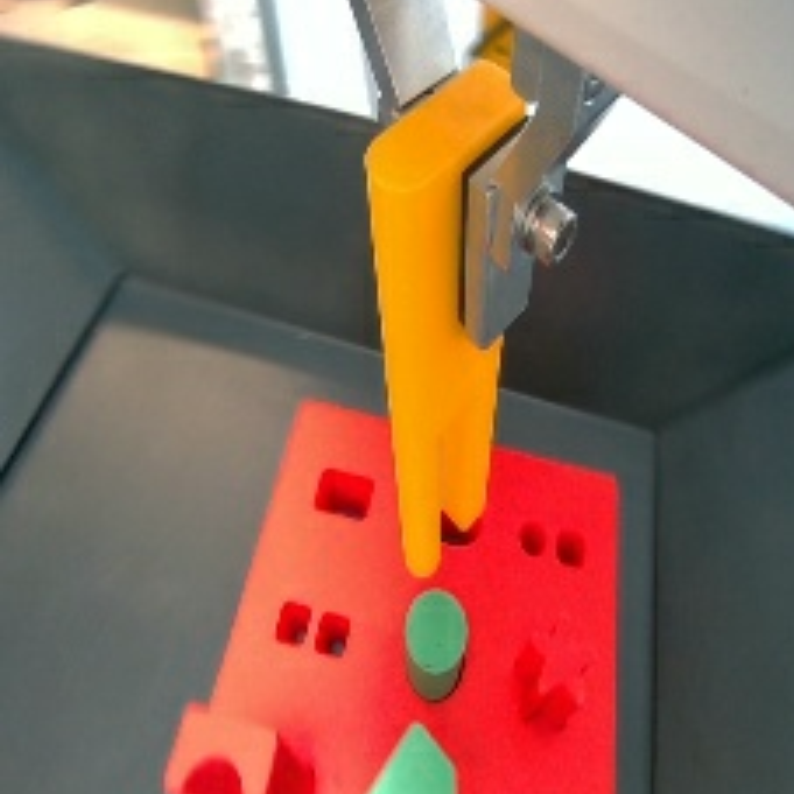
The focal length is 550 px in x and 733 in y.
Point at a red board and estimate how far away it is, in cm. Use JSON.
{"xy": [313, 697], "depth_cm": 31.3}
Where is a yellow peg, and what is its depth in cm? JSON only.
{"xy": [442, 390], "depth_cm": 16.4}
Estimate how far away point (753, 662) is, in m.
0.328
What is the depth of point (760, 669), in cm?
32.4
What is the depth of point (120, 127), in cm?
40.6
